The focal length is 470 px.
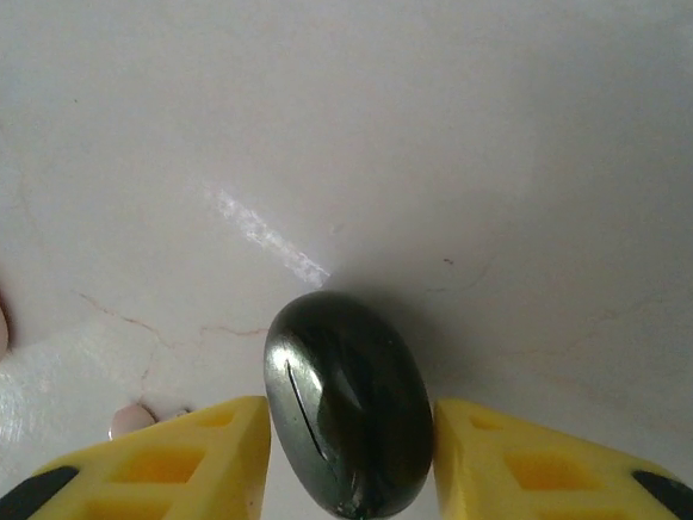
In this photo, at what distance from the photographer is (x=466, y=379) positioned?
0.11 m

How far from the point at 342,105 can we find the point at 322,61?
11 millimetres

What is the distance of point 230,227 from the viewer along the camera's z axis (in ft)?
0.42

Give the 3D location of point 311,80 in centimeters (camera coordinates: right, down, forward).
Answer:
(-0.8, -4.0, 10.5)

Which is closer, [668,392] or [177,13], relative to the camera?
[668,392]

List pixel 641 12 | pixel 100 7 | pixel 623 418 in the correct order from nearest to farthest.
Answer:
pixel 641 12, pixel 623 418, pixel 100 7

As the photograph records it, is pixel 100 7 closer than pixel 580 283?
No

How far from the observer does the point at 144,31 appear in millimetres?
119

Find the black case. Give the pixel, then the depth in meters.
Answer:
(347, 370), 0.090 meters

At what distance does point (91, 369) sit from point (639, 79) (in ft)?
0.62

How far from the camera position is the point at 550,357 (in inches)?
3.98

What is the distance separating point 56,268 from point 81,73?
0.07m

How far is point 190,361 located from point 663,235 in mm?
131

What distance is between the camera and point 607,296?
9.3 cm

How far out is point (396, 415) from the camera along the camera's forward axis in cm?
8.9

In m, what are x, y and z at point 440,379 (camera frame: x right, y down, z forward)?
(0.023, 0.029, 0.114)

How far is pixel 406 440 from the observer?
90mm

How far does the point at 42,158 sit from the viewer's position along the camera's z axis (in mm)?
151
